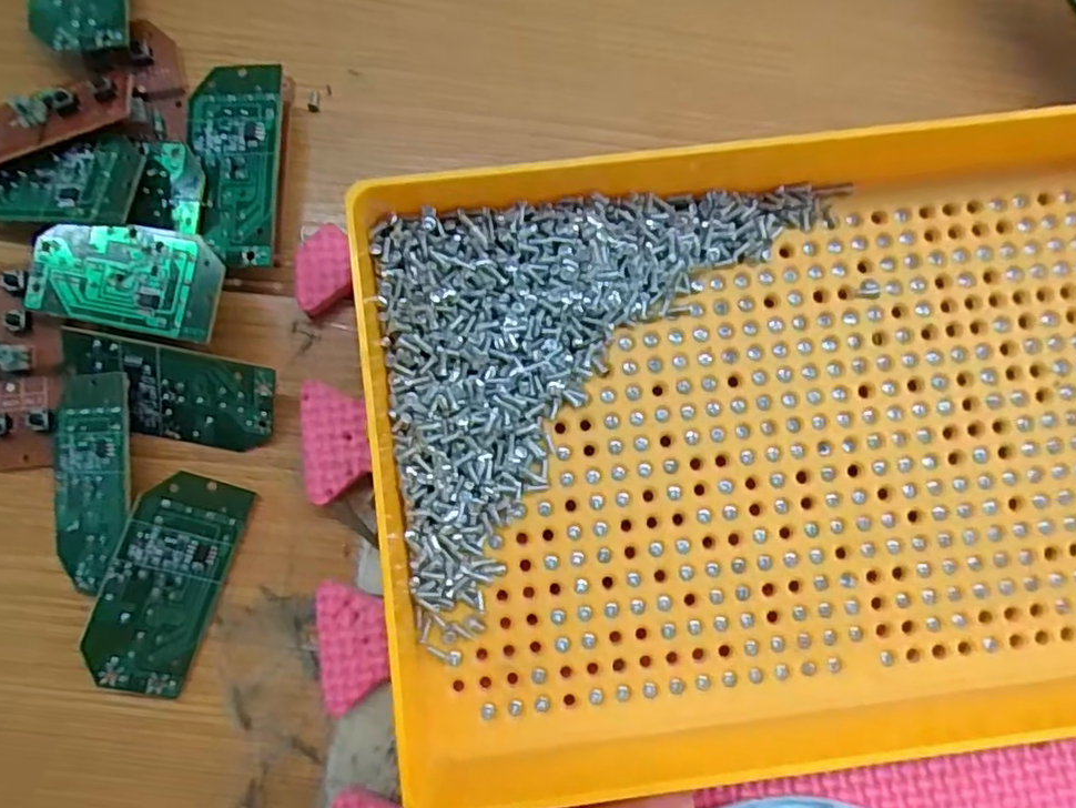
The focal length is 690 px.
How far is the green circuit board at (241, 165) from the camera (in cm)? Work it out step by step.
Edges: (234, 66), (234, 268)
True size ≈ 5.9 cm
Size in the image = 268 - 66 = 202 px
Depth = focal length * true size / size in the image = 690 * 5.9 / 202 = 20.2 cm
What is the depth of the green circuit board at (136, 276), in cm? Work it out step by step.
Edges: (31, 257), (220, 294)
True size ≈ 5.4 cm
Size in the image = sqrt((220 - 31)^2 + (294 - 257)^2) = 193 px
Depth = focal length * true size / size in the image = 690 * 5.4 / 193 = 19.3 cm
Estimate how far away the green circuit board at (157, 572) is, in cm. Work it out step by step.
Edges: (203, 476), (121, 692)
True size ≈ 6.4 cm
Size in the image = sqrt((203 - 121)^2 + (692 - 476)^2) = 231 px
Depth = focal length * true size / size in the image = 690 * 6.4 / 231 = 19.1 cm
